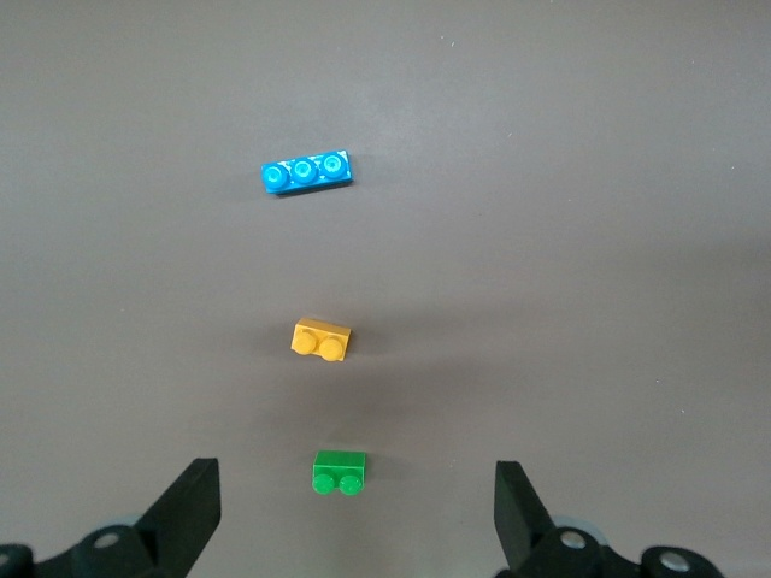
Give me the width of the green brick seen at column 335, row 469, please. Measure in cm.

6.2

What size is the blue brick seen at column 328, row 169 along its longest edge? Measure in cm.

9.4

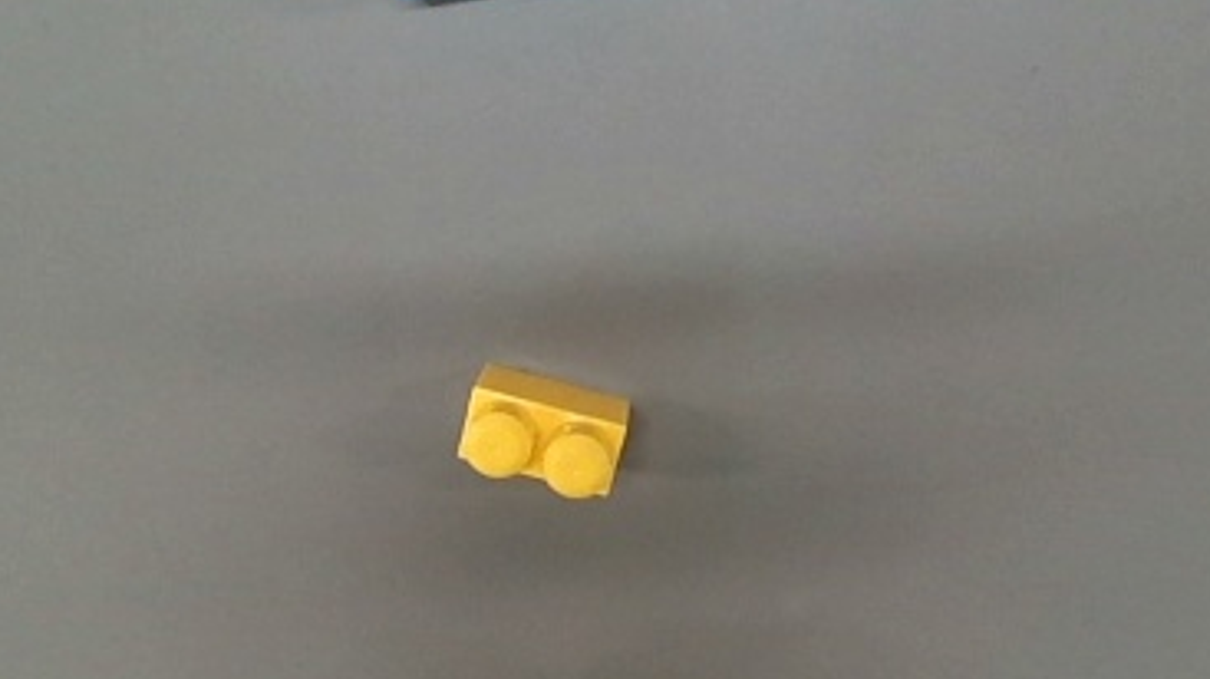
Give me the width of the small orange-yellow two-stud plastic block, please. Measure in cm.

4.1

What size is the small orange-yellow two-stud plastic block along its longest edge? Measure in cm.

6.1

